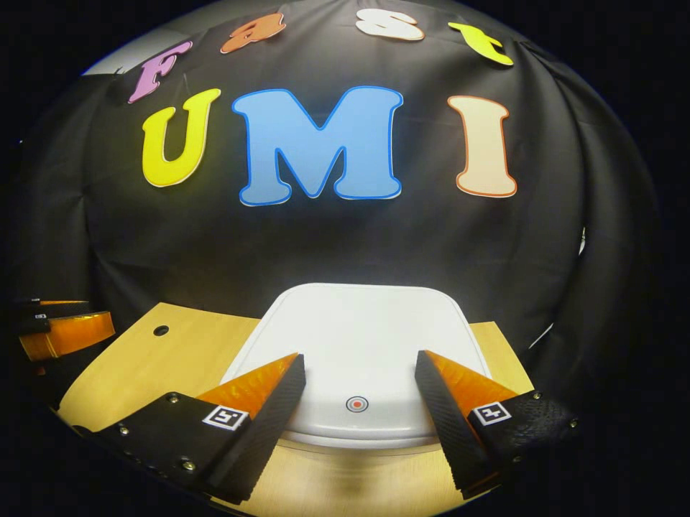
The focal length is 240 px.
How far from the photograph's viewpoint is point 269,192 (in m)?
0.437

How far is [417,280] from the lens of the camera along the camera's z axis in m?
0.512

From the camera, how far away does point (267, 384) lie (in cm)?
10.4

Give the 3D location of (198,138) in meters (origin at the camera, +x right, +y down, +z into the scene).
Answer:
(-0.344, -0.315, 0.382)

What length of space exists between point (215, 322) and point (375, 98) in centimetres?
72.4

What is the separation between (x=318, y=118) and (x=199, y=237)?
1.339ft

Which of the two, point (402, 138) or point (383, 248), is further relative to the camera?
point (383, 248)

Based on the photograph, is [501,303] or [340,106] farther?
[501,303]

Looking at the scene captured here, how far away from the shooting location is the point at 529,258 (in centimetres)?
46.3

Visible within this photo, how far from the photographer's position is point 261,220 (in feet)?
1.524

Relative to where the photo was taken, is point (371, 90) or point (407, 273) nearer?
point (371, 90)

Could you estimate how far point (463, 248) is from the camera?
0.475 m

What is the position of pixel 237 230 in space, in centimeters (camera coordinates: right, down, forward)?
(-24.1, -7.3, 47.4)

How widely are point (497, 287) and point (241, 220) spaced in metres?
0.654

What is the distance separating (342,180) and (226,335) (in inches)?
19.56

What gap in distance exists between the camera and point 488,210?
43.5 centimetres

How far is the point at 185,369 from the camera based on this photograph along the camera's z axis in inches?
14.60

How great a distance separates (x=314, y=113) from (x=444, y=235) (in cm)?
40.0

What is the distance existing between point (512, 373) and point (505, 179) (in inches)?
20.44

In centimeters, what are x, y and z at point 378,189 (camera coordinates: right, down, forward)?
(6.4, -15.3, 43.0)

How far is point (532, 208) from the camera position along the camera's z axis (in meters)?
0.414
